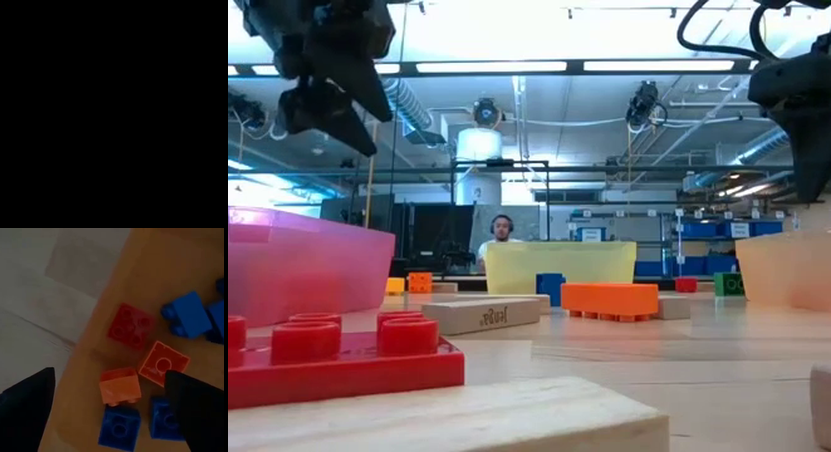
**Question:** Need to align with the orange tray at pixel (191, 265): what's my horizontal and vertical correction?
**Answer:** 7.7 centimeters right; 5.5 centimeters up

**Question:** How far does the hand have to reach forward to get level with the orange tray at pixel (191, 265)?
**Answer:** Approximately 9.6 centimeters

